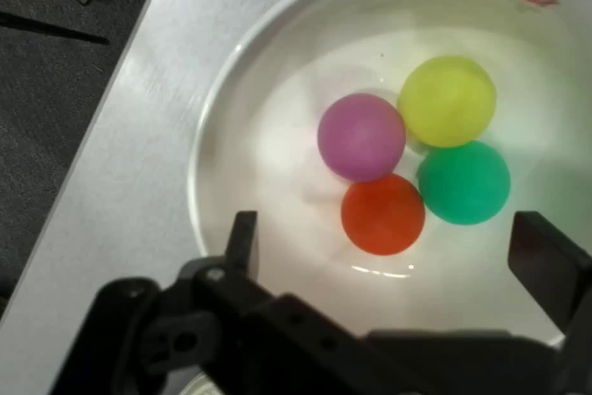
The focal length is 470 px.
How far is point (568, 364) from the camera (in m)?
0.077
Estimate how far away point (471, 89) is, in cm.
19.9
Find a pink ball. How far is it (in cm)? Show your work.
Position in the image: (362, 129)
Endpoints: (361, 93), (361, 181)
Size in pixels = 181 - 93 = 88 px
Actual size ~ 4.1 cm
Distance from the camera = focal length * actual size / size in pixels = 470 * 4.1 / 88 = 21.9 cm
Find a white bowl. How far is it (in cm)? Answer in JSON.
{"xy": [421, 0], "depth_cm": 18.1}
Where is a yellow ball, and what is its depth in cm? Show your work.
Position in the image: (446, 100)
Endpoints: (416, 68), (480, 133)
Size in pixels = sqrt((480 - 416)**2 + (133 - 68)**2) = 91 px
Actual size ~ 4.0 cm
Distance from the camera = focal length * actual size / size in pixels = 470 * 4.0 / 91 = 20.7 cm
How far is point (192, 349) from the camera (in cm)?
11.6
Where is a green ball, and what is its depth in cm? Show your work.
Position in the image: (464, 177)
Endpoints: (457, 147), (472, 224)
Size in pixels = sqrt((472 - 457)**2 + (224 - 147)**2) = 78 px
Actual size ~ 3.7 cm
Distance from the camera = focal length * actual size / size in pixels = 470 * 3.7 / 78 = 22.3 cm
